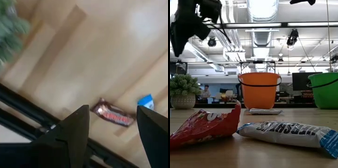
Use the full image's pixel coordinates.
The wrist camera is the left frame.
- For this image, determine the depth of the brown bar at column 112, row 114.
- ~295 mm
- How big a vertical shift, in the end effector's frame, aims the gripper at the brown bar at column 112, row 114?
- Down: 99 mm
